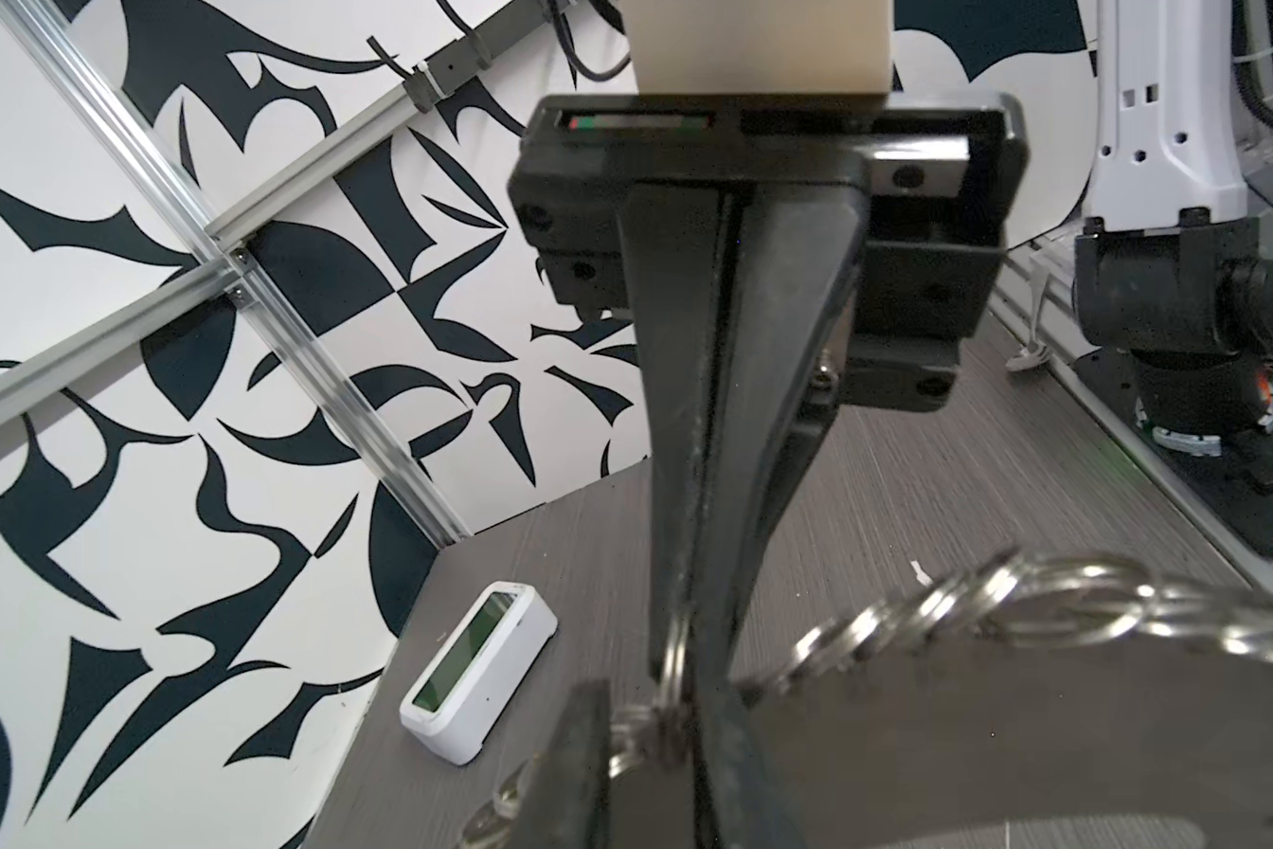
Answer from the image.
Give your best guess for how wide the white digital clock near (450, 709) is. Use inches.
2.9
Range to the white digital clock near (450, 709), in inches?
20.0
